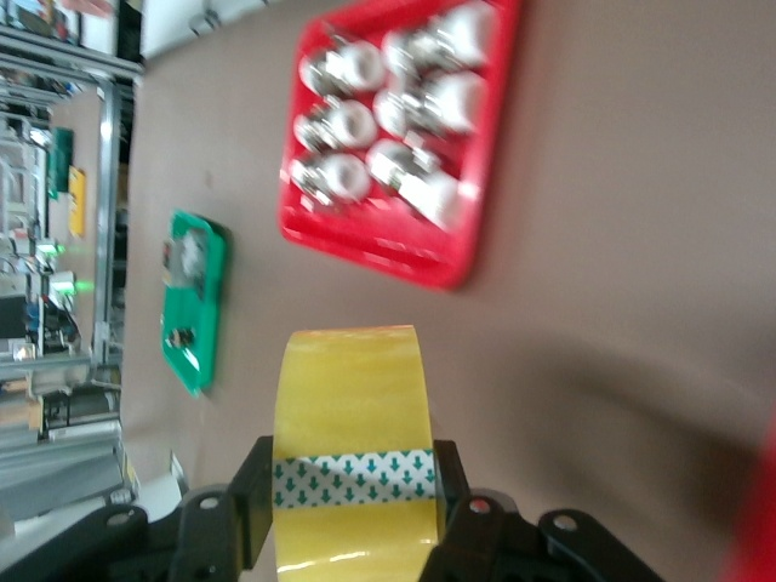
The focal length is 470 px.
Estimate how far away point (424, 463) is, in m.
0.14
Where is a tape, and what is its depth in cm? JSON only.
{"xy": [354, 473], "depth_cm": 13.8}
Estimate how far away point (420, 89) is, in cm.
38.4
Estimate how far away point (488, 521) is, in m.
0.11
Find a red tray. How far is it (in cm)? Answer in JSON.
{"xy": [378, 233], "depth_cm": 49.7}
